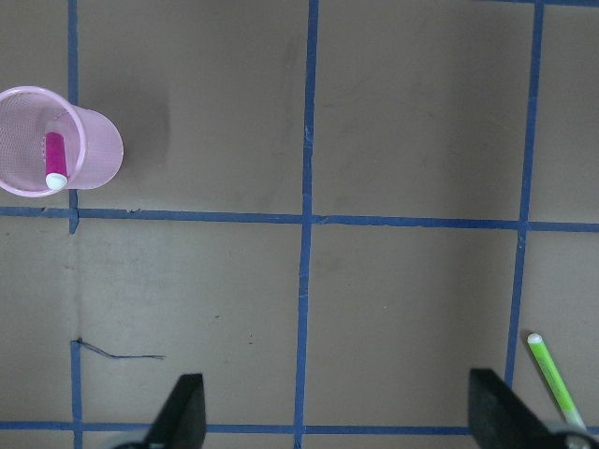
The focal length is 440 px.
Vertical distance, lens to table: 46.8 centimetres
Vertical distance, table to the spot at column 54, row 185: 11.3 centimetres
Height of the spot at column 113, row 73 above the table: 0.0 centimetres
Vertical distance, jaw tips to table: 31.5 centimetres
